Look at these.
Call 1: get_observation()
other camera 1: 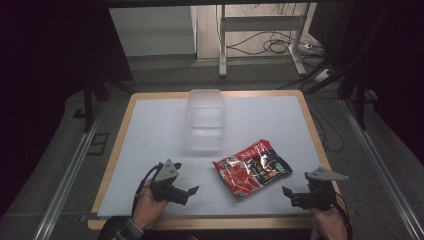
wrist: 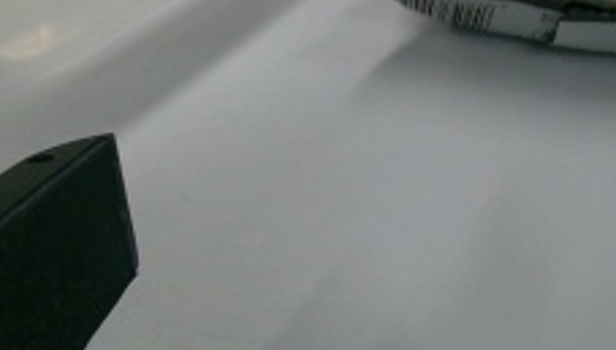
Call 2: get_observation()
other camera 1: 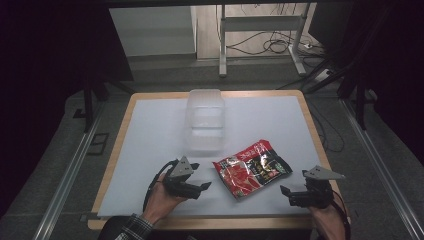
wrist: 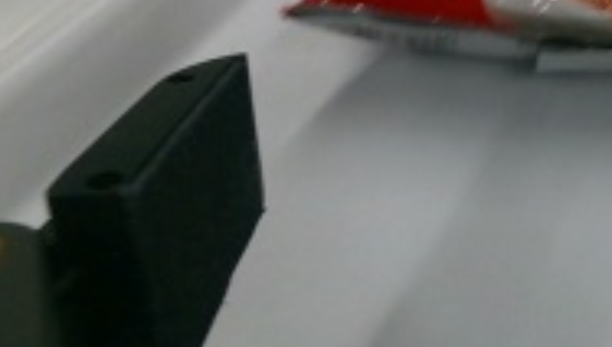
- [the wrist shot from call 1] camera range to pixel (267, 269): 14.9 cm.
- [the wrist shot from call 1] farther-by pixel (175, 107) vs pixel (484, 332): 4.8 cm.
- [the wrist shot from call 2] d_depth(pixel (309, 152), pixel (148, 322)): 9.8 cm.
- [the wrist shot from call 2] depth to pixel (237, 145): 10.4 cm.
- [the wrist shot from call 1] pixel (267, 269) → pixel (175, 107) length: 6.3 cm.
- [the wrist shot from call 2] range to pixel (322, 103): 18.7 cm.
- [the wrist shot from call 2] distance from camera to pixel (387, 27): 16.9 cm.
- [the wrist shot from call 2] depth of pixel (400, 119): 18.1 cm.
